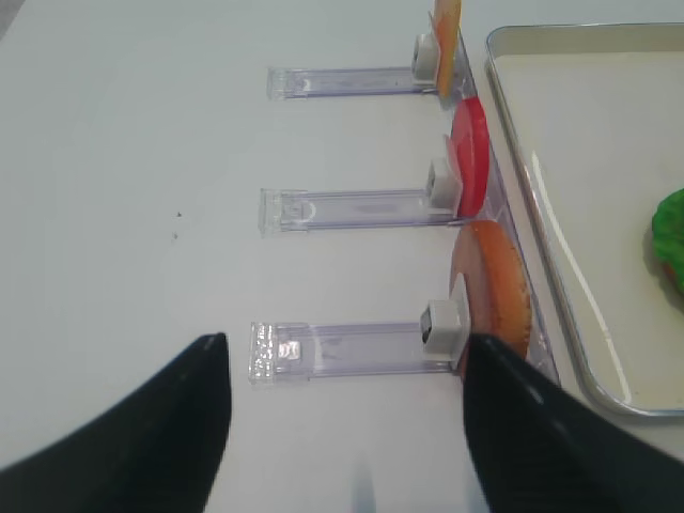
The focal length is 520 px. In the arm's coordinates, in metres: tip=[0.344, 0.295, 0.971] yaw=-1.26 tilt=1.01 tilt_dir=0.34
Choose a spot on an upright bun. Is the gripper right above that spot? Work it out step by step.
Upright bun: pixel (494, 290)
Going straight down, the gripper lands at: (360, 507)
Error right in the image ≈ 0.068 m
Error up in the image ≈ 0.078 m
Image right, in the arm's axes = (cos(yaw), sin(yaw)) = (cos(-1.26), sin(-1.26)) = (0.306, -0.952)
Image up, in the arm's axes = (-sin(yaw), cos(yaw)) = (0.952, 0.306)
Move = error right × image right + error up × image up = 0.068 × (0.306, -0.952) + 0.078 × (0.952, 0.306) = (0.095, -0.041) m
Goal = tip + move = (0.344, 0.295) + (0.095, -0.041) = (0.439, 0.254) m
Length of the move = √(0.095² + (-0.041)²) = 0.103 m
Lined up (within 0.02 m)? 0.103 ≥ 0.02, so no
